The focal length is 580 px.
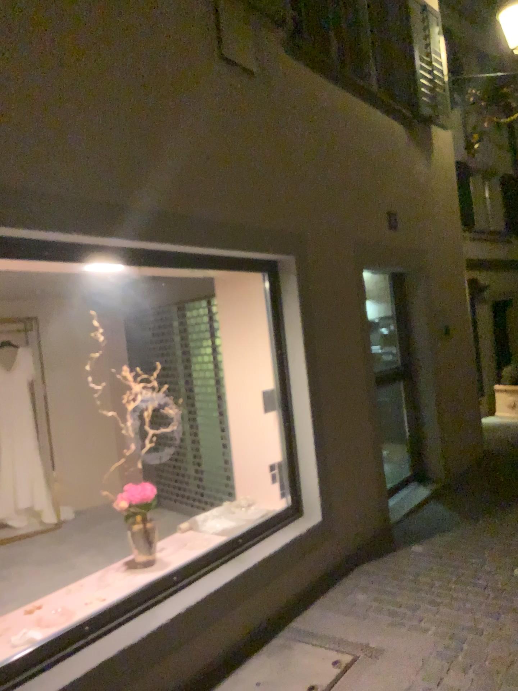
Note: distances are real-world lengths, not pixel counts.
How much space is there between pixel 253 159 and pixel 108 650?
8.69ft

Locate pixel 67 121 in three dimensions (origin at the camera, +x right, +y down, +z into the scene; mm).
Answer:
(-774, -880, 2357)

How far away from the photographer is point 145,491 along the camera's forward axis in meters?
3.08

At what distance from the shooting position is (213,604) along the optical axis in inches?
111

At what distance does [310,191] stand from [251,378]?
1.34 metres

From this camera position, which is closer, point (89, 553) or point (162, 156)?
point (162, 156)

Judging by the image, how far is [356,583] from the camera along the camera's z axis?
11.8 feet

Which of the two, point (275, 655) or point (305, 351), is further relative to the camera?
point (305, 351)

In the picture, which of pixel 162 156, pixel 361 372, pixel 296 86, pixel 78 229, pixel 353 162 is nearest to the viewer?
pixel 78 229

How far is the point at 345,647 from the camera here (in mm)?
2865

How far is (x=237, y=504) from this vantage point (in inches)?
152

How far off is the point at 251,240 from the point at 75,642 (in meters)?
2.18

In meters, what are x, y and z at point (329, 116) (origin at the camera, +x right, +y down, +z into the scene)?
(0.53, -1.64, 4.30)

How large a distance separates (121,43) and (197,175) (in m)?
0.69

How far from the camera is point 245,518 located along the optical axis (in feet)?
11.4

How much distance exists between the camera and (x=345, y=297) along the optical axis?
4254 mm

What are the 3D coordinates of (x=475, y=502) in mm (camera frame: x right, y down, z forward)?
(1865, 1410, 4984)

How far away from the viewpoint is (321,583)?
3613 millimetres

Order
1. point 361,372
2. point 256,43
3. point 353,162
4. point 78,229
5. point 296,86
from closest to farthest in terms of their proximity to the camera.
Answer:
point 78,229
point 256,43
point 296,86
point 361,372
point 353,162

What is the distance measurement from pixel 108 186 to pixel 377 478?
2913 mm

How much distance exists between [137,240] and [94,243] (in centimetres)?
25

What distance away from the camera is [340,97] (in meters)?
4.47

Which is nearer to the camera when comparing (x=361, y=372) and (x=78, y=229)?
(x=78, y=229)
